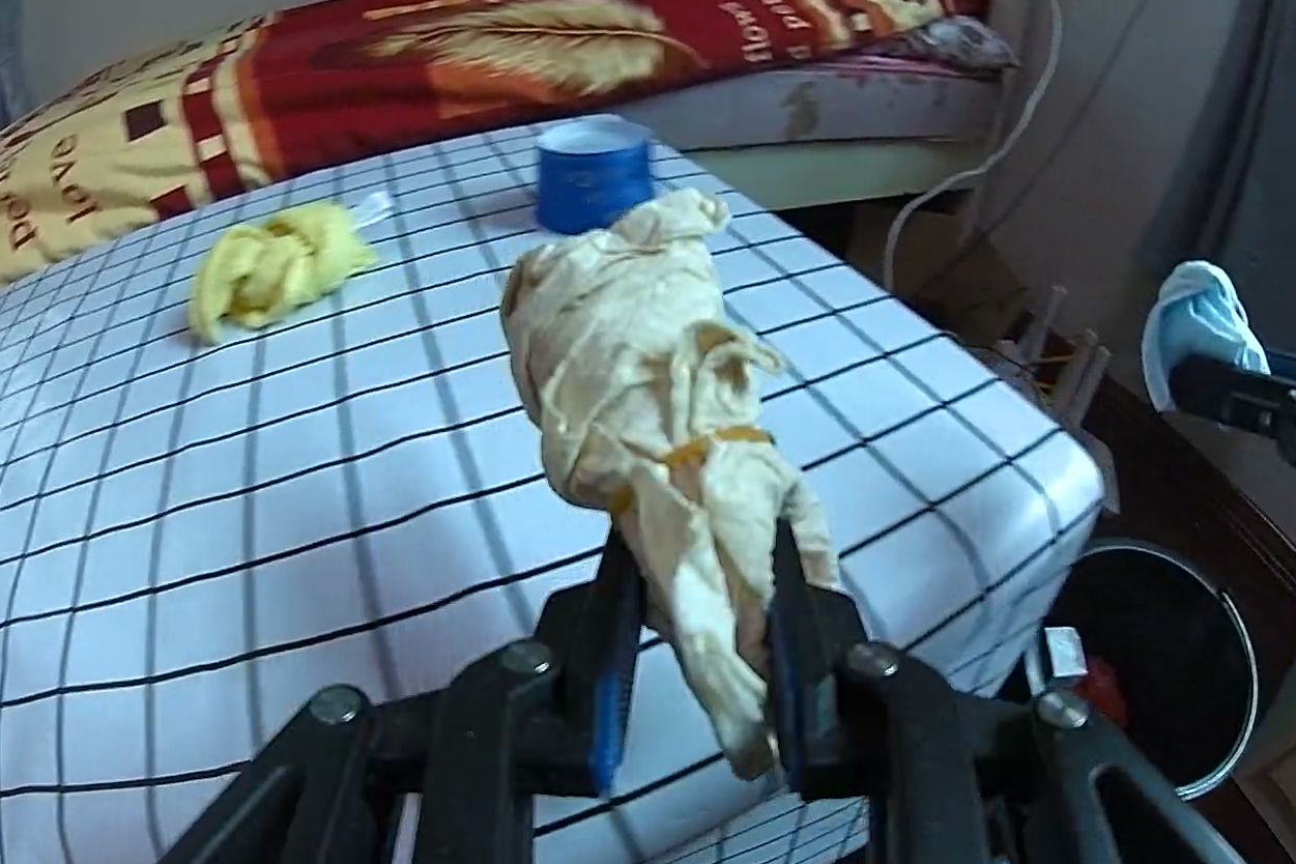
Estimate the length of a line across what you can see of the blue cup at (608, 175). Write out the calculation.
True size ~ 6.8 cm
Edge pixels: (537, 175), (653, 175)
Size in the image = 653 - 537 = 116 px
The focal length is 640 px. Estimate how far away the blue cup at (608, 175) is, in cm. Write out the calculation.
Depth = focal length * true size / size in the image = 640 * 6.8 / 116 = 37.5 cm
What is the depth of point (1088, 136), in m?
0.82
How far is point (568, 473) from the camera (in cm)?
10.2
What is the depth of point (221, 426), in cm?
22.6
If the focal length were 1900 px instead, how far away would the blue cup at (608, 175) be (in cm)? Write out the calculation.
Depth = focal length * true size / size in the image = 1900 * 6.8 / 116 = 111.4 cm
